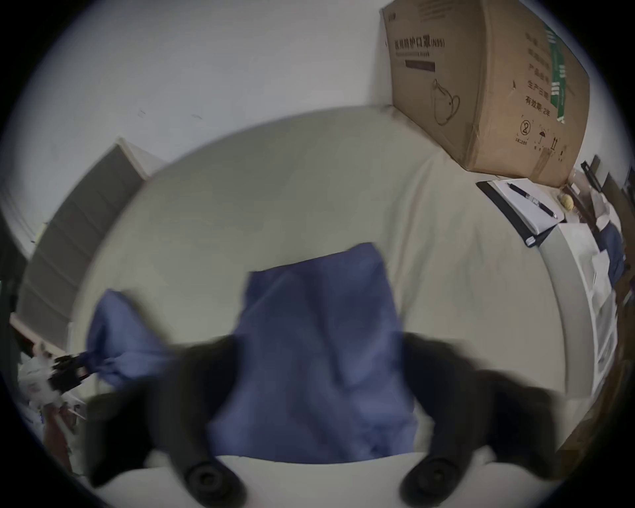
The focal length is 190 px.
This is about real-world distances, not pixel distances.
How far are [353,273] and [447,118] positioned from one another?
456mm

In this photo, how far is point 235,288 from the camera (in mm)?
231

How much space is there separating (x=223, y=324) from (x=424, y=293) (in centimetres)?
24.1

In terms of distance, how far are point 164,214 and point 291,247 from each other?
450 mm

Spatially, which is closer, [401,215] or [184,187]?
[401,215]

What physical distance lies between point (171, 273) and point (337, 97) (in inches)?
34.89

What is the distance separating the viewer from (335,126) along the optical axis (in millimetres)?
504

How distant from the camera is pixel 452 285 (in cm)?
18.3

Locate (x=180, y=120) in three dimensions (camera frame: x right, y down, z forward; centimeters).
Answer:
(-70.9, -69.5, 63.8)

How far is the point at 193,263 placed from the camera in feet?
0.900

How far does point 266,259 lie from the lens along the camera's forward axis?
0.818ft

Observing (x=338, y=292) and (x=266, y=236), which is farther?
(x=266, y=236)

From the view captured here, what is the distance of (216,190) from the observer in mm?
402

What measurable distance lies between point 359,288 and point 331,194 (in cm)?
17.1

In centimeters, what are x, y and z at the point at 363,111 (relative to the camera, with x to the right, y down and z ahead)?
(18.1, -56.3, 58.7)

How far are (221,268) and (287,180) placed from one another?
211 mm

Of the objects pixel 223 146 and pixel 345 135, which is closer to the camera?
pixel 345 135

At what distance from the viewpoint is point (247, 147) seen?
1.791 feet

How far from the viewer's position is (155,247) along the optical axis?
33.5 cm

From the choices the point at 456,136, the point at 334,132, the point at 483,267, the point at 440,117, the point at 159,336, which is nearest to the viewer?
the point at 483,267

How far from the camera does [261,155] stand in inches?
18.28

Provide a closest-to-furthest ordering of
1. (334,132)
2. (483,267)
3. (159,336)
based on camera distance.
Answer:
(483,267), (159,336), (334,132)

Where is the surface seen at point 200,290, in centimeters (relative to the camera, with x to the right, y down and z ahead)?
(-17.1, 5.3, 24.0)
